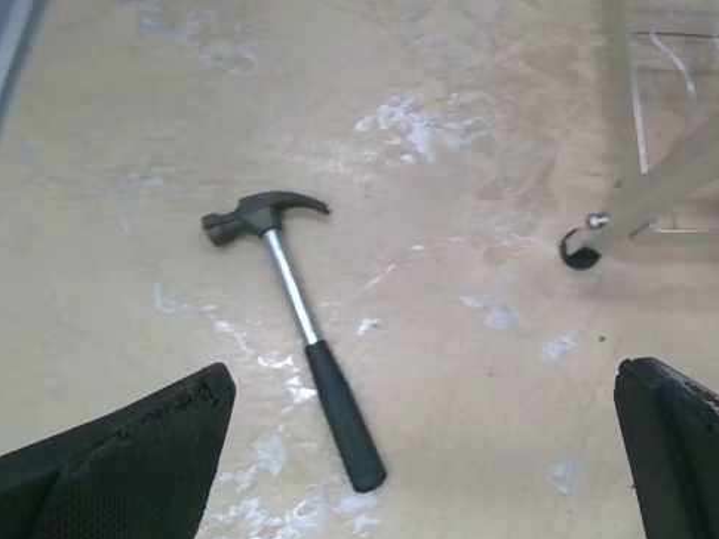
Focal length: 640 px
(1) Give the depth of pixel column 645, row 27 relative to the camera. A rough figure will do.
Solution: Around 38 centimetres.
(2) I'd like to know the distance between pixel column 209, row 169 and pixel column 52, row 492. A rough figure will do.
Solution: approx 30 centimetres
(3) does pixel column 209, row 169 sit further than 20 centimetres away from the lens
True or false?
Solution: True
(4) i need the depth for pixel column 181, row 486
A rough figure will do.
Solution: I'd say 13 centimetres.
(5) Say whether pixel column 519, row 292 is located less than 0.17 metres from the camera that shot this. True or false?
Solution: False
